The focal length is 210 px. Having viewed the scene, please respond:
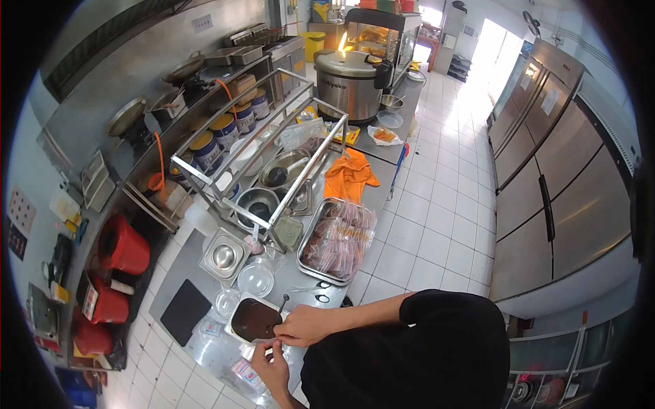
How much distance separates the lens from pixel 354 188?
886mm

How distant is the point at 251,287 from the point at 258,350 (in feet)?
1.087

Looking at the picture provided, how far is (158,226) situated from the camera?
1.492 metres

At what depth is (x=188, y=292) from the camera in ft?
2.169

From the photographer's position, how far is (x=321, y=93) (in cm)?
106.5

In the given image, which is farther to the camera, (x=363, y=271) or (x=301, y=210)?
(x=363, y=271)

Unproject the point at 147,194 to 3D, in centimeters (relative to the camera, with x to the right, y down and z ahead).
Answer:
(-188.4, -16.2, 159.7)

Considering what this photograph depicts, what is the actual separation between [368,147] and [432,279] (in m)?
1.207

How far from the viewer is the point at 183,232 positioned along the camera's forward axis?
1.734 metres

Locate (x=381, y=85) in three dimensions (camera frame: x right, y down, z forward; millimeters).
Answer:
(288, -648, 928)

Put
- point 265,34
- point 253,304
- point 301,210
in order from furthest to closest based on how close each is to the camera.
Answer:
point 265,34 → point 301,210 → point 253,304

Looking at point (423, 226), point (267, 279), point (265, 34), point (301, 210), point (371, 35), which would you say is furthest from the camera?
point (265, 34)

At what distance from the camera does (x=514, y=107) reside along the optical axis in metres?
1.603

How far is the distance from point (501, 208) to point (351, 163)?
1581mm

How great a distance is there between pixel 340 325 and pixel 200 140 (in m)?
2.222

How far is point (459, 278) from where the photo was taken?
1.513 meters

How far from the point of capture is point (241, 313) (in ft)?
1.906

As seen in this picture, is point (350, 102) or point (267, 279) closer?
point (267, 279)

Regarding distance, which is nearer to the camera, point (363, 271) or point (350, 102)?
point (350, 102)

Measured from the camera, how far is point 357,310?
0.405m

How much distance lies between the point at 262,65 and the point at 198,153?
4.101 feet

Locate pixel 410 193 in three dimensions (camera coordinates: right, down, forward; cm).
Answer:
(82.3, -16.3, 193.6)

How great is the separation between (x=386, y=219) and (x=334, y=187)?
1.060 meters
